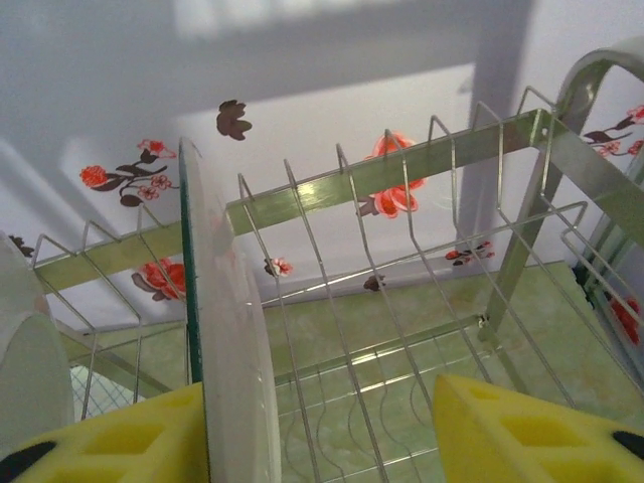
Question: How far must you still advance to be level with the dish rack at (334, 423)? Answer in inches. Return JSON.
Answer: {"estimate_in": 11.0}

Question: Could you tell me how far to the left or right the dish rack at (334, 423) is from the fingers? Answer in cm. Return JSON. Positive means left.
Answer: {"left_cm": -1.0}

